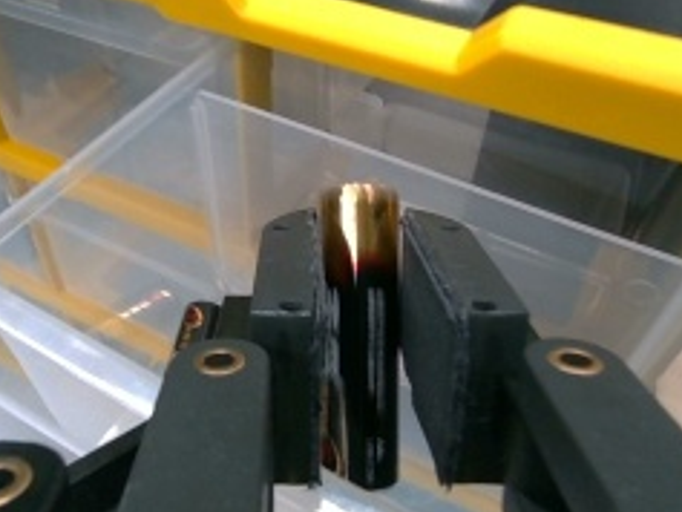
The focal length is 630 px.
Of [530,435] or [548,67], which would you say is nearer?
[530,435]

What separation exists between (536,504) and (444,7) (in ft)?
0.375

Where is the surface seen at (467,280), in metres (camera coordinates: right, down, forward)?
(0.016, 0.003, 0.083)

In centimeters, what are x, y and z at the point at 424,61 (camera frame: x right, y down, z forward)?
(1.8, -4.2, 13.4)

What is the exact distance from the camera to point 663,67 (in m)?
0.117

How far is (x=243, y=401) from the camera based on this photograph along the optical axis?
0.209 ft

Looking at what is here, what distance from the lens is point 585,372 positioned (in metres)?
0.071

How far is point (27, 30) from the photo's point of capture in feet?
0.646

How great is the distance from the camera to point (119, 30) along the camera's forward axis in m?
0.167

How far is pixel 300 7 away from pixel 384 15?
2.0 centimetres

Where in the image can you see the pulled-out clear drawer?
(130, 297)

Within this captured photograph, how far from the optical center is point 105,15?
167 mm

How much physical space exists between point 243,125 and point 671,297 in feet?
0.324

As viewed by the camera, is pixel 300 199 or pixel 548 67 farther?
pixel 300 199

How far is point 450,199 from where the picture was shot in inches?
4.58

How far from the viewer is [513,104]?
0.426 ft

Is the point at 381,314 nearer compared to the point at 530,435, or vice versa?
the point at 530,435

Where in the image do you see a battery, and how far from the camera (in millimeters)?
(361, 257), 106 millimeters

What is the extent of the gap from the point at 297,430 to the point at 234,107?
0.297 feet
